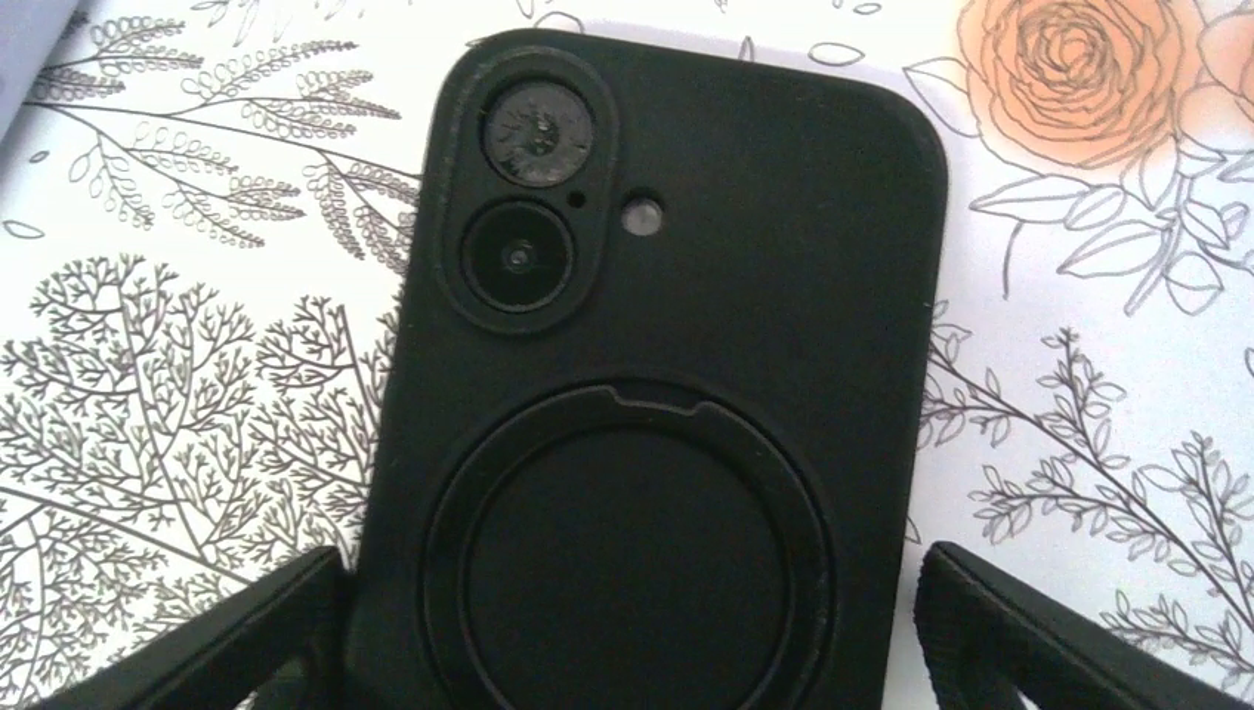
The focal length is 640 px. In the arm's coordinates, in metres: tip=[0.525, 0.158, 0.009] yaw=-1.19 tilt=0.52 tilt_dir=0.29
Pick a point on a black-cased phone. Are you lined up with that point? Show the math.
Black-cased phone: at (651, 400)
Where the gripper would land: (642, 586)
Offset right in the picture ≈ 0.001 m
Offset up in the picture ≈ 0.027 m
Picture right, in the arm's axes = (cos(yaw), sin(yaw)) = (cos(-1.19), sin(-1.19)) = (0.372, -0.928)
Picture up, in the arm's axes = (-sin(yaw), cos(yaw)) = (0.928, 0.372)
Move = offset right × picture right + offset up × picture up = 0.001 × (0.372, -0.928) + 0.027 × (0.928, 0.372) = (0.025, 0.009) m
Target = tip + move = (0.525, 0.158) + (0.025, 0.009) = (0.550, 0.167) m
Distance to move = √(0.025² + 0.009²) = 0.027 m
Lined up (within 0.02 m)? 0.027 ≥ 0.02, so no
